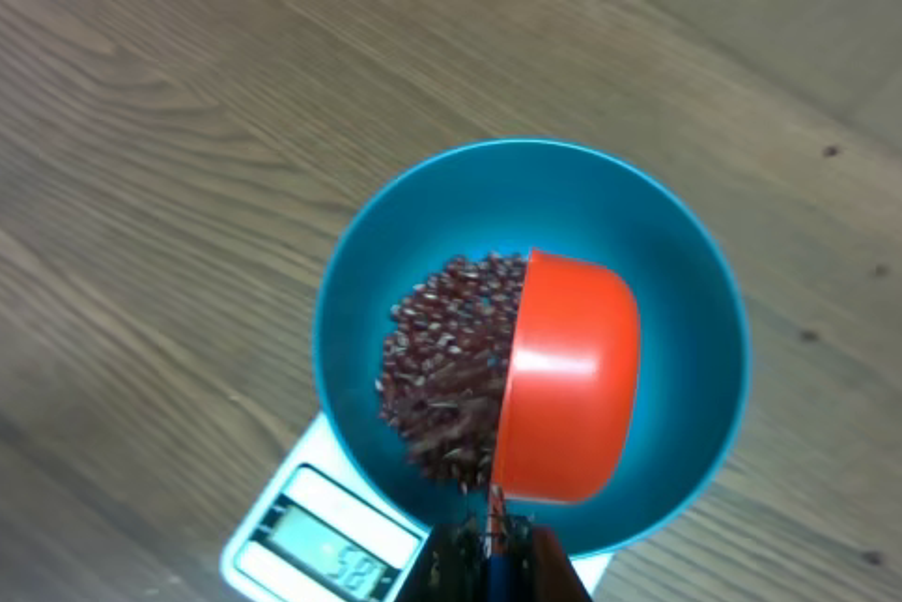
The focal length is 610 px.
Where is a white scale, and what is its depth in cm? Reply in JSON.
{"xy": [320, 554], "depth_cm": 27.5}
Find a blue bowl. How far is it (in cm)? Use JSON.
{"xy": [507, 195], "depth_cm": 27.5}
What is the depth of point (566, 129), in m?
0.383
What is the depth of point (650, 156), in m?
0.385
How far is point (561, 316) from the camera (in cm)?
13.0
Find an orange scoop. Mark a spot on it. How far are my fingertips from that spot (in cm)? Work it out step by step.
Where the fingertips would meet: pixel (511, 556), depth ≈ 9.5 cm
Orange scoop: pixel (577, 333), depth ≈ 13.0 cm
Forward = object depth − fingertip depth = 13.0 − 9.5 = 3.5 cm
Right of the fingertips ≈ 1.4 cm
Down from the fingertips ≈ -3.5 cm
Total distance = √(forward² + right² + down²) = √(3.5² + 1.4² + (-3.5)²) = 5.1 cm
